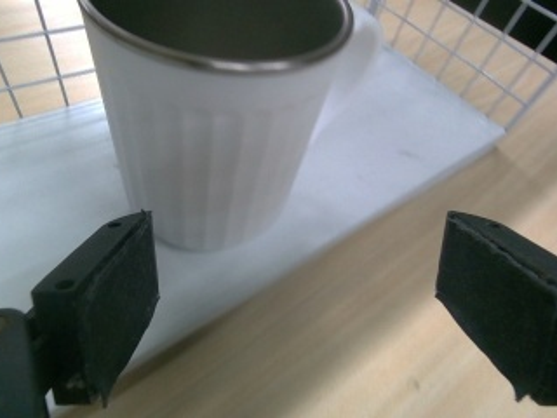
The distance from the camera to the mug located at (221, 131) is 11.3 centimetres.
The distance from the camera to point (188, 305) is 16.0 centimetres.
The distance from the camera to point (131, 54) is 9.4 centimetres.
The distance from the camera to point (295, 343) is 17.5 centimetres.
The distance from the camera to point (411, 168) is 24.3 centimetres.
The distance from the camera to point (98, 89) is 24.0 centimetres.
